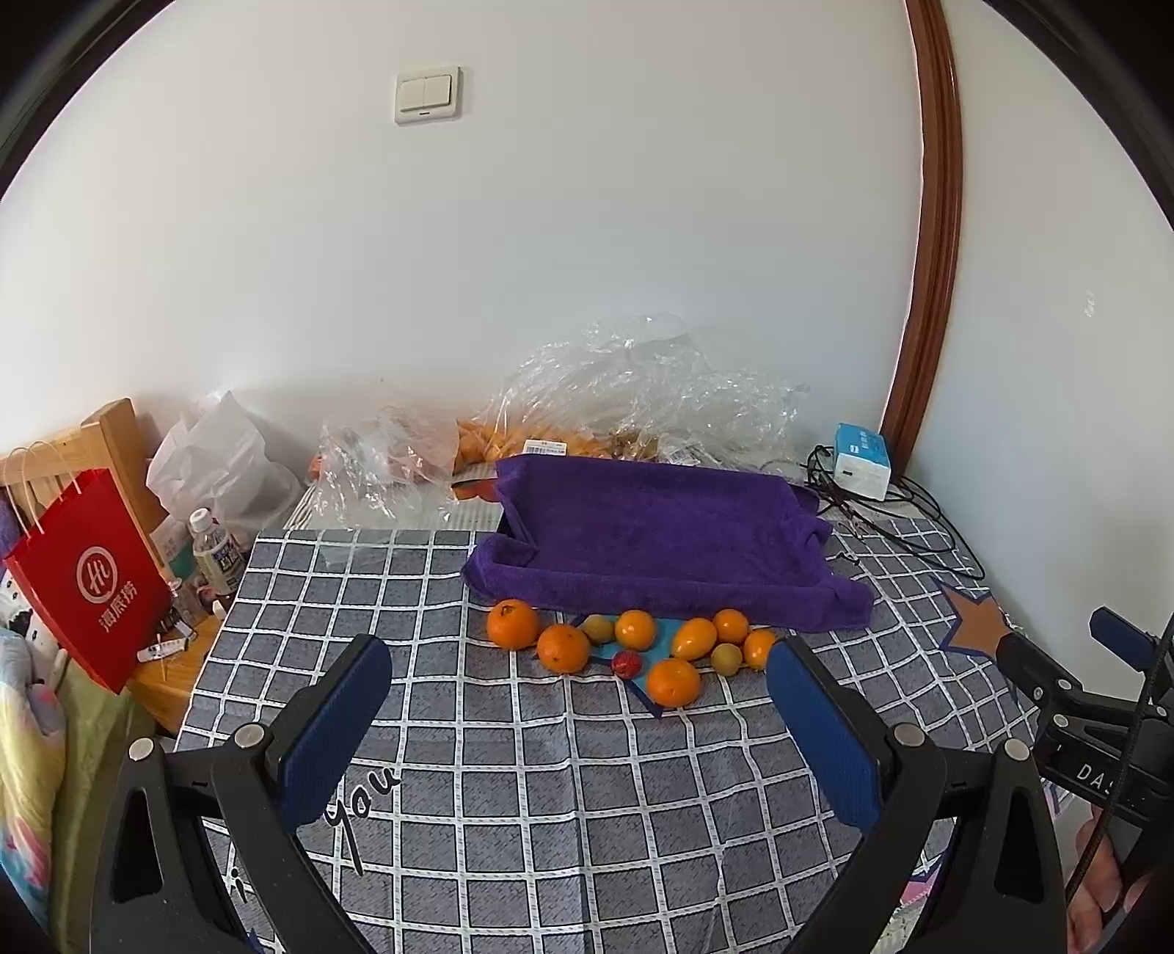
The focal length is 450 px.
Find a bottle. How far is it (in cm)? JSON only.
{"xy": [218, 558], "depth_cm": 42.8}
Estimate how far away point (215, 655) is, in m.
0.297
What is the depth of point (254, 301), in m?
0.508
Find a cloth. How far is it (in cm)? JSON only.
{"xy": [670, 541], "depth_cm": 47.1}
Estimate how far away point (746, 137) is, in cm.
44.3
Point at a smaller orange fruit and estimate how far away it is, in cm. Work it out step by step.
Location: (564, 647)
Endpoints: (536, 648), (590, 648)
Apparent span = 590 - 536 = 54 px
Actual span ≈ 4.1 cm
Distance = focal length × actual span / apparent span = 450 × 4.1 / 54 = 34.2 cm
